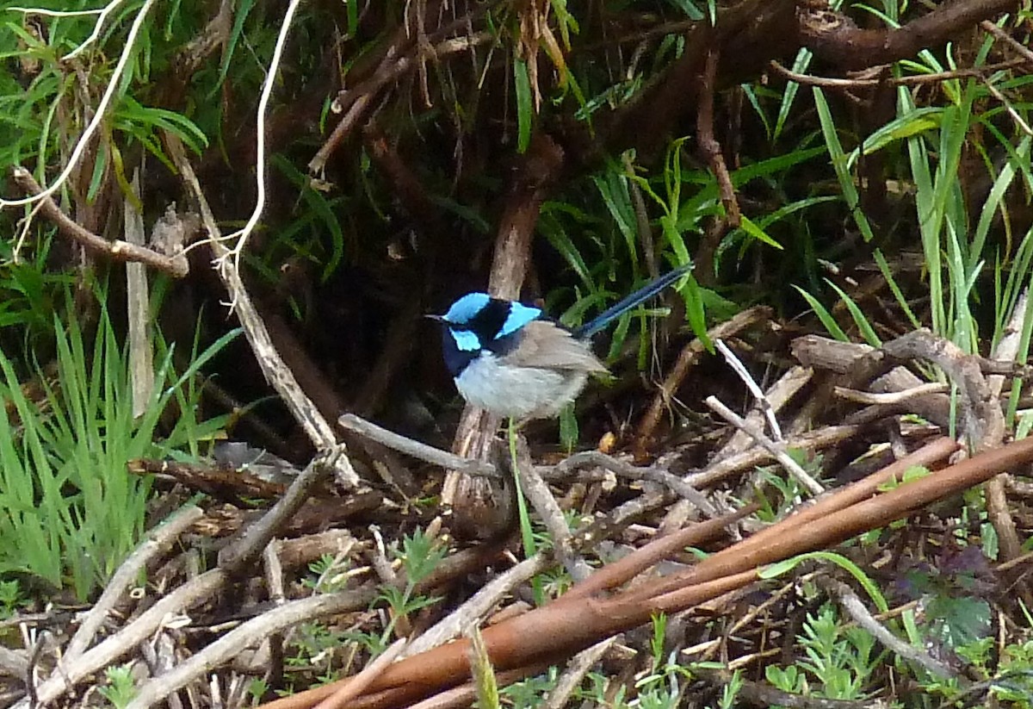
Operator: Given 50 cm, is the brown branch at (713, 143) nearer the camera than that?
Robot: nope
Operator: Estimate the distance from the camera to the bare stick at (257, 330).
Robot: About 83.7 cm from the camera.
Operator: Distance of the bird from the lens?
Robot: Depth: 101.2 cm.
Operator: Of the point at (181, 533) and the point at (609, 121), which is a longer way from the camera?
Robot: It would be the point at (609, 121).
Operator: Checking: how far is the point at (582, 499) from my camera right now?
Robot: About 83.8 cm from the camera.
